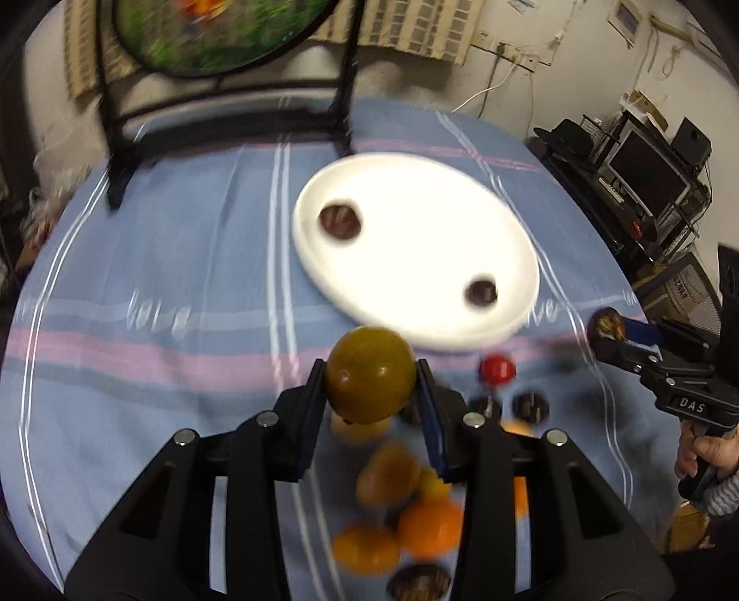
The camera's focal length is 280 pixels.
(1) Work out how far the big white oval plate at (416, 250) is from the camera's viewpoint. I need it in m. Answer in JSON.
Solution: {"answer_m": 0.283}
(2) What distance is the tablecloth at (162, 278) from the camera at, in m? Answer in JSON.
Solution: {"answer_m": 0.214}
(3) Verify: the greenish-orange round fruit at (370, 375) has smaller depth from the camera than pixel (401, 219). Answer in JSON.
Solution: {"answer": true}
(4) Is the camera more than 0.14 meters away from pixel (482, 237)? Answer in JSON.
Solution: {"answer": true}
